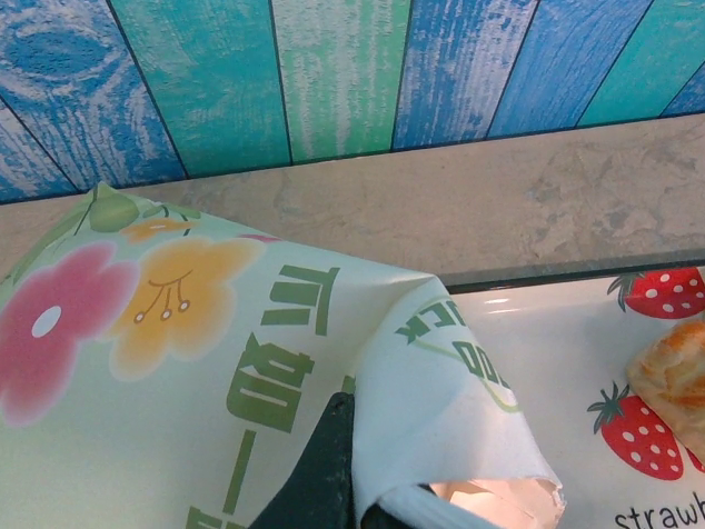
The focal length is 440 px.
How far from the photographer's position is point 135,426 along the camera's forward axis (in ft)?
0.433

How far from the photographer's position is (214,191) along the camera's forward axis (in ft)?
1.195

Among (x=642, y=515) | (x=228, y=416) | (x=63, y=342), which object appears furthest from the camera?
(x=642, y=515)

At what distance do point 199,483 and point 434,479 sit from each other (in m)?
0.083

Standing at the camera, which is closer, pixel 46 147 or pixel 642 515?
pixel 642 515

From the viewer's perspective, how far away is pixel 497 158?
390 millimetres

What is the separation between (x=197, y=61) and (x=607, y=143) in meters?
0.363

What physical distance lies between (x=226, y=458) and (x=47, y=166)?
13.38 inches

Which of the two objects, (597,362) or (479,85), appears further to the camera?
(479,85)

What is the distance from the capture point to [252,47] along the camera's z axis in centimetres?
29.8

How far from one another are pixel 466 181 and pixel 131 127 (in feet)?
0.907

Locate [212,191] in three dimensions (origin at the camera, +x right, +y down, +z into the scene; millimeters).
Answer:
(-117, -61, 364)

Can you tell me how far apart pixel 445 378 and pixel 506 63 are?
34.1cm

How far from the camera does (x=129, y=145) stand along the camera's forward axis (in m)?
0.349

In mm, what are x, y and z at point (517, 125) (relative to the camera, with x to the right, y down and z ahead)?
(159, -134, 415)

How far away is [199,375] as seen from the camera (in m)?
0.135

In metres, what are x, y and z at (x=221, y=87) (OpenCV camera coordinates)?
(-0.097, -0.131, 0.320)

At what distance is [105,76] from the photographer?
296 millimetres

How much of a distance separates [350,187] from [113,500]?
29.0cm

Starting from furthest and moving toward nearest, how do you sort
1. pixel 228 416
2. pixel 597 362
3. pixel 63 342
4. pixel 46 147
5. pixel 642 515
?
pixel 46 147, pixel 597 362, pixel 642 515, pixel 63 342, pixel 228 416

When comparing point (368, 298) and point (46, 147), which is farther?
point (46, 147)

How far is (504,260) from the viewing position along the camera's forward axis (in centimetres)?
34.5

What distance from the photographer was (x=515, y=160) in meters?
0.390
